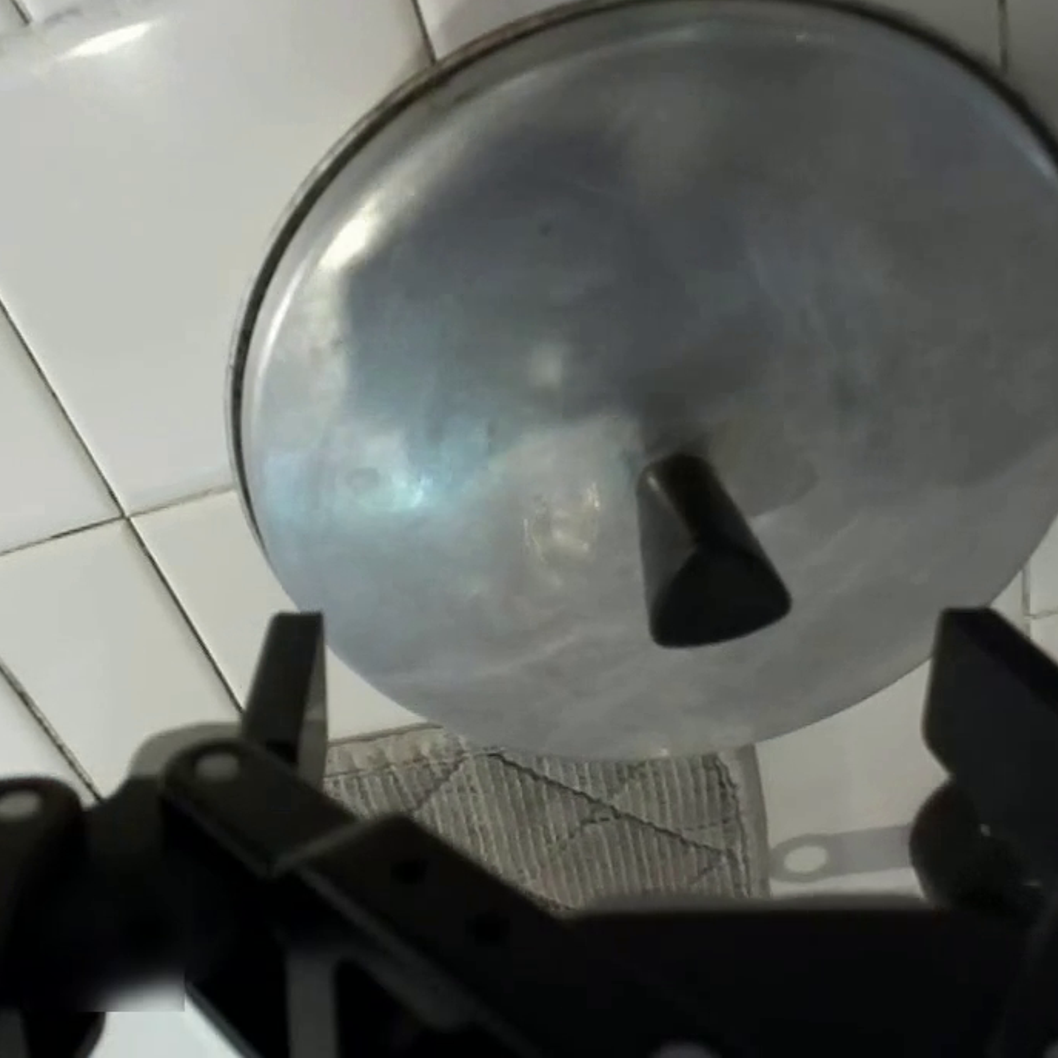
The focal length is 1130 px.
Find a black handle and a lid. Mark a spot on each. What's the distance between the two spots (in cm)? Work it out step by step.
Black handle: at (718, 598), depth ≈ 17.2 cm
Lid: at (678, 347), depth ≈ 18.7 cm
Gap in the image plane ≈ 4.0 cm
Depth gap = 18.7 - 17.2 = 1.5 cm
Straight-line distance = sqrt(gap in the image plane^2 + depth gap^2) = sqrt(4.0^2 + 1.5^2) = 4.3 cm
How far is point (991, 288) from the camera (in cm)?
18.3
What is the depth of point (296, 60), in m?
0.229
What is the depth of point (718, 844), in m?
0.351
